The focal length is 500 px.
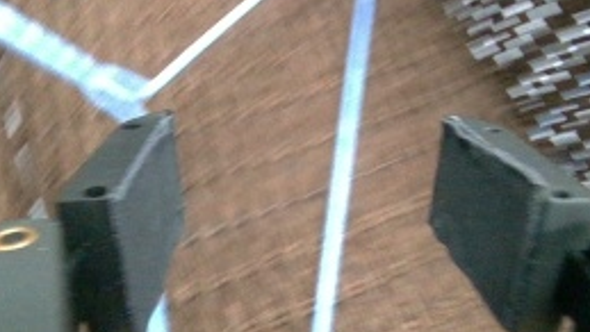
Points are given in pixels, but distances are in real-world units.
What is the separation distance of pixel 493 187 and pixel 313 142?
0.521ft

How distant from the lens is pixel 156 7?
0.903 feet

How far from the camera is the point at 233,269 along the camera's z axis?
0.691ft

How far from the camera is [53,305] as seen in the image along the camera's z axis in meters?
0.061

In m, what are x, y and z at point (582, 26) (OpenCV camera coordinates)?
(0.125, -0.061, 0.222)

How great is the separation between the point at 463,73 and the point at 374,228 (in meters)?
0.114

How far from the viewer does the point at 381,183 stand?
243 mm

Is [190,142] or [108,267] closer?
[108,267]

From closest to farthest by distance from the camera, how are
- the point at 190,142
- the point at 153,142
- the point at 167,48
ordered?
the point at 153,142, the point at 190,142, the point at 167,48

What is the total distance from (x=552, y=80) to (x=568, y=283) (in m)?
0.190

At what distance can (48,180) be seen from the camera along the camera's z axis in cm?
21.8

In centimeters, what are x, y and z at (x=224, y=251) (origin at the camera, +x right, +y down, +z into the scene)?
(-3.1, 3.8, 21.4)

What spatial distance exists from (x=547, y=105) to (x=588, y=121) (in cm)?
2.4

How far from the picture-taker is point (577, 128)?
0.238 metres

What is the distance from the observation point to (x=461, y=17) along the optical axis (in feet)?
0.954

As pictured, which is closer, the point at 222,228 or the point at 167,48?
the point at 222,228

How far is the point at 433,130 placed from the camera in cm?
26.4

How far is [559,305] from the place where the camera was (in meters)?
0.085

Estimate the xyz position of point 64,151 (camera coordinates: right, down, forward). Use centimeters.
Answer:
(-10.6, -0.7, 22.6)

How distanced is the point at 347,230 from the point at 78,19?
179 mm

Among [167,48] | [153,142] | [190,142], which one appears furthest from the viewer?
[167,48]

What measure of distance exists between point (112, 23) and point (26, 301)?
0.765 ft

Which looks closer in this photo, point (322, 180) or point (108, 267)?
point (108, 267)
